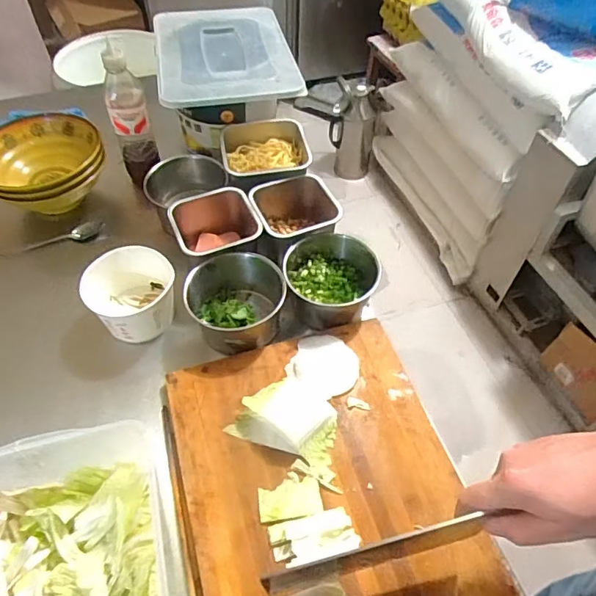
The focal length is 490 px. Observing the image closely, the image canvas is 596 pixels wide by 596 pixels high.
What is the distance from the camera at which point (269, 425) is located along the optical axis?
0.57 m

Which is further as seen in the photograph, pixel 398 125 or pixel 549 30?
pixel 398 125

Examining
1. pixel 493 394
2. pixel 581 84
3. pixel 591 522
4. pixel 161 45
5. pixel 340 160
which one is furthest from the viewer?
pixel 340 160

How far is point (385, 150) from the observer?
2143 mm

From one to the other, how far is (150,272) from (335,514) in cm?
41.9

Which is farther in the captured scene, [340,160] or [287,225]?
[340,160]

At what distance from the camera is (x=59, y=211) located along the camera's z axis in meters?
0.81

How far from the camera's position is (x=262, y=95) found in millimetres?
699

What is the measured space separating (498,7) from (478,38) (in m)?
0.09

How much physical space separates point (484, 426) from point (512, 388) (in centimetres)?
16.6

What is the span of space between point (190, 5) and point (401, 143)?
1.29 metres

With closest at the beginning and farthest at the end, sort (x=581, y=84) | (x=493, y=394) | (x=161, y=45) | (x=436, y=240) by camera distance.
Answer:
(x=161, y=45)
(x=581, y=84)
(x=493, y=394)
(x=436, y=240)

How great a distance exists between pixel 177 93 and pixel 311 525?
580mm

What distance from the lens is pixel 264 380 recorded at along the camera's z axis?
0.63 meters

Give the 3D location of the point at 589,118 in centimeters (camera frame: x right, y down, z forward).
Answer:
(73.8, -45.5, 123.7)

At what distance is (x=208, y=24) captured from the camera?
817 mm

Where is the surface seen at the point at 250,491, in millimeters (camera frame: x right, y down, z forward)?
(-53, 217, 547)

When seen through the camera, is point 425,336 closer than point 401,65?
Yes

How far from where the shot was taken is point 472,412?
1581 millimetres

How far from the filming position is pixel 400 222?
204.6cm

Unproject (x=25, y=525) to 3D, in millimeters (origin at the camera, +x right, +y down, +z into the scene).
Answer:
(-283, 236, 505)

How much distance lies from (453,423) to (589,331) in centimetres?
49.1

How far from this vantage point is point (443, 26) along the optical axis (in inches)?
63.74
